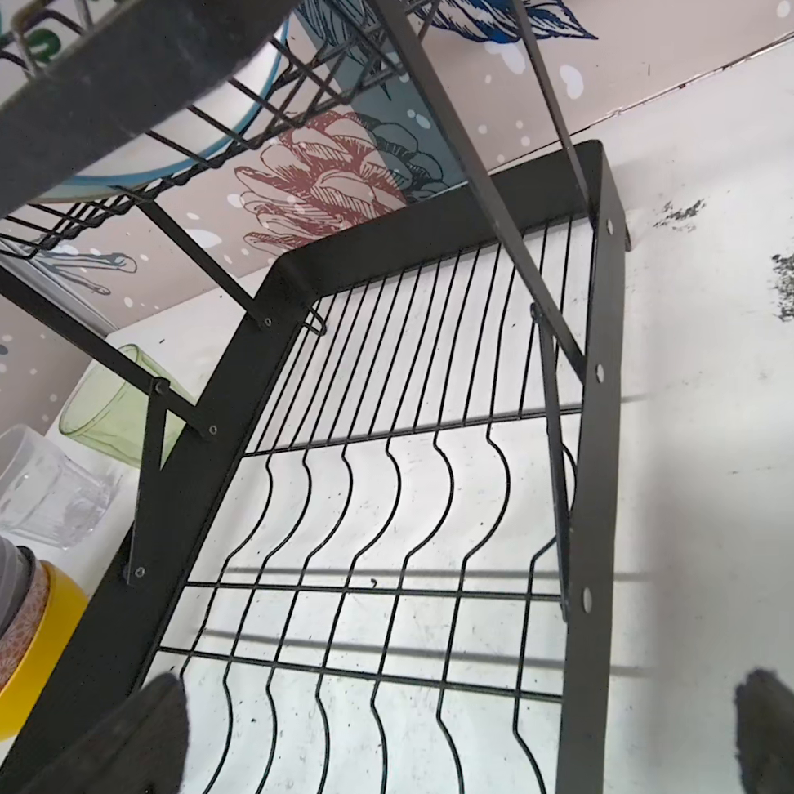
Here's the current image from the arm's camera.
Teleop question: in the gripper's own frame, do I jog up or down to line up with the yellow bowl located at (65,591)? down
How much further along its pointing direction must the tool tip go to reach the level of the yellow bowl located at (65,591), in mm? 220mm
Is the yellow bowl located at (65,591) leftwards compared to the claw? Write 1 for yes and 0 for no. 1
